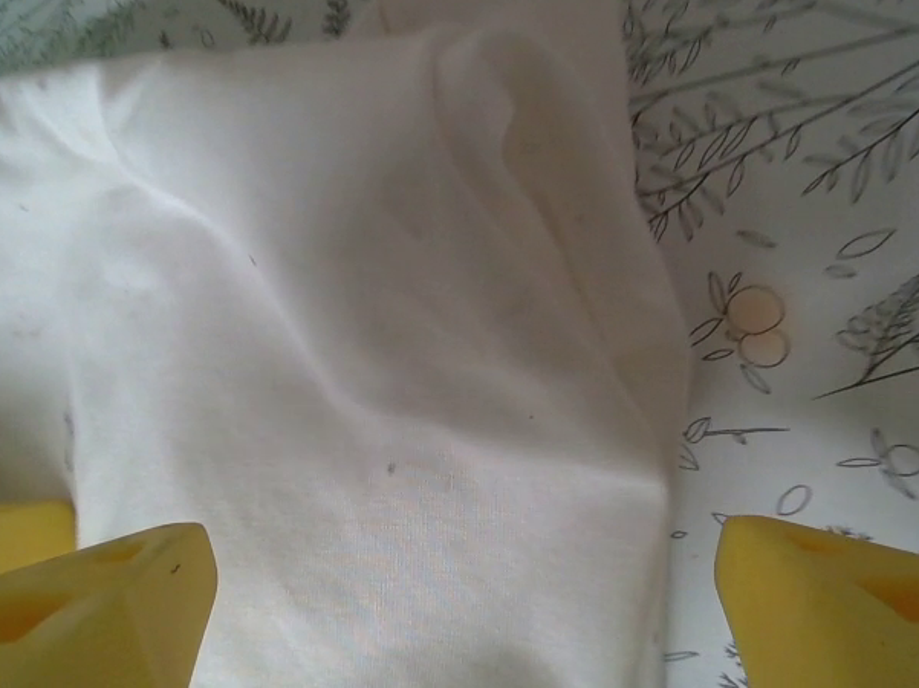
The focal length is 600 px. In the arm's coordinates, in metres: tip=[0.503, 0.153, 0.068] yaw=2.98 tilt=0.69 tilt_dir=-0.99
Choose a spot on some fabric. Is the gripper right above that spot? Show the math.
Fabric: at (329, 305)
Going straight down, the gripper lands at: (511, 520)
Offset right in the image ~ -0.033 m
Offset up in the image ~ 0.040 m
Image right, in the arm's axes = (cos(yaw), sin(yaw)) = (cos(2.98), sin(2.98)) = (-0.987, 0.161)
Image up, in the arm's axes = (-sin(yaw), cos(yaw)) = (-0.161, -0.987)
Move = offset right * image right + offset up * image up = -0.033 * (-0.987, 0.161) + 0.040 * (-0.161, -0.987) = (0.026, -0.045) m
Goal = tip + move = (0.503, 0.153) + (0.026, -0.045) = (0.529, 0.108) m
Distance to move = sqrt(0.026**2 + (-0.045)**2) = 0.052 m
Lined up (within 0.02 m)? 0.052 >= 0.02, so no
